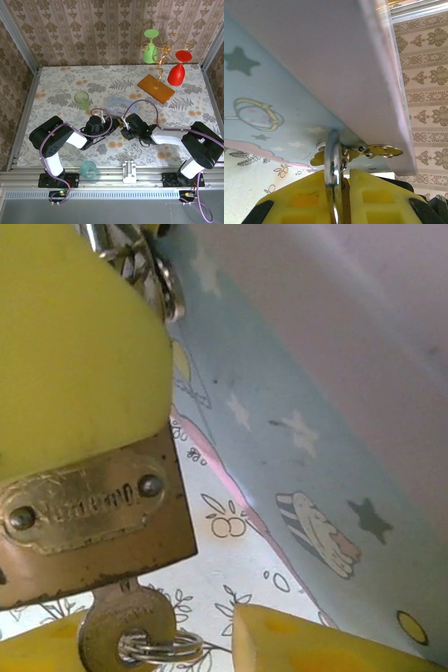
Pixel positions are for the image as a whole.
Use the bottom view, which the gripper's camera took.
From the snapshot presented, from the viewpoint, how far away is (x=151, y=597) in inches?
2.68

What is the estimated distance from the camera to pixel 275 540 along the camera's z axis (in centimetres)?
11.2

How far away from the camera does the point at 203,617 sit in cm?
11.4

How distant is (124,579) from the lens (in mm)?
63

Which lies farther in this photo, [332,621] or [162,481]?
[332,621]

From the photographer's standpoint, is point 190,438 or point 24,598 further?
point 190,438

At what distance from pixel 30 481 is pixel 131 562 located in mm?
18

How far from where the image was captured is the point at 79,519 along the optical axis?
0.06 metres

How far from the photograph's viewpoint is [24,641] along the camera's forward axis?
72mm

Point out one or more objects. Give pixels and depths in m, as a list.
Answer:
- key [125,627]: 0.066 m

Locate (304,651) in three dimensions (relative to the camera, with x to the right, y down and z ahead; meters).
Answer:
(0.013, 0.032, 0.072)

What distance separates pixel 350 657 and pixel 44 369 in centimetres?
6.2

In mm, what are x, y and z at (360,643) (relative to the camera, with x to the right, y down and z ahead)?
(22, 31, 74)

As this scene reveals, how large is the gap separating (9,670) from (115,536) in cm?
3.0

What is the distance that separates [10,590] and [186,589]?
0.06 metres

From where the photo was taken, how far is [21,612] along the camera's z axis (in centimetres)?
11.2

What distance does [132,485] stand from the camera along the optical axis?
0.06 meters

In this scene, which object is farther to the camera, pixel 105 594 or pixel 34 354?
pixel 105 594
